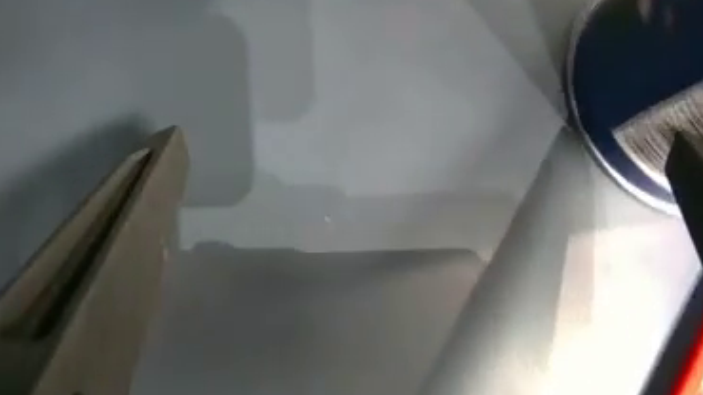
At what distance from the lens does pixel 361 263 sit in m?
0.144

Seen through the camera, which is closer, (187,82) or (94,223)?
(94,223)

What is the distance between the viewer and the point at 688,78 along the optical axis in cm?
11.6

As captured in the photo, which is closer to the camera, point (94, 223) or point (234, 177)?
point (94, 223)

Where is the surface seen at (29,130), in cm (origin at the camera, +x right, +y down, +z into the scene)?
(-7.1, -1.5, 14.2)

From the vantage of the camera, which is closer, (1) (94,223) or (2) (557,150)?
(1) (94,223)

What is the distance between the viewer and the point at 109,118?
145 millimetres

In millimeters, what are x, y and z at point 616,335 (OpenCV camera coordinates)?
(64, 33, 148)

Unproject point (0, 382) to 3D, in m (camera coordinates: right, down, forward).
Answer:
(-0.040, 0.021, 0.075)

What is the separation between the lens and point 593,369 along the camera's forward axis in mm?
146

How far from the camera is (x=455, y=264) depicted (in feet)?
0.480

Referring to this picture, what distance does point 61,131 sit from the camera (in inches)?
5.63

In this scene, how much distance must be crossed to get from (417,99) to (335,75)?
2.1cm

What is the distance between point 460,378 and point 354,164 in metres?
0.055

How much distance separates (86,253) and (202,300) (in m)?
0.045

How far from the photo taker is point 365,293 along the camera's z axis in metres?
0.143

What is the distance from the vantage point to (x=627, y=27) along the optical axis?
0.431ft

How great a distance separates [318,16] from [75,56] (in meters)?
0.057

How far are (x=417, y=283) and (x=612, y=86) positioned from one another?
0.063m

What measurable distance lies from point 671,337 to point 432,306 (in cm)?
6.1

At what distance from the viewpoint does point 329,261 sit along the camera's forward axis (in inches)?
5.66
